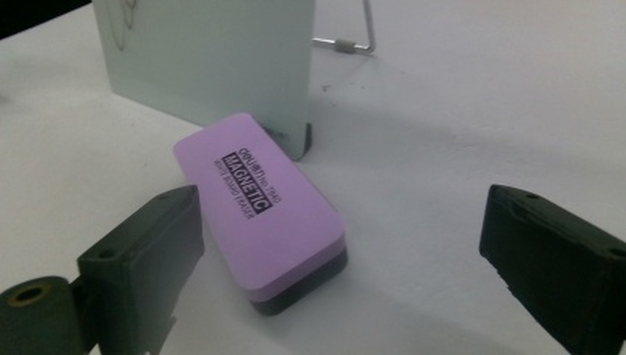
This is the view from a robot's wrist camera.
**Determine the physical width of the purple eraser.**
approx. 0.049 m

**Depth estimate for the purple eraser, please.**
approx. 0.142 m

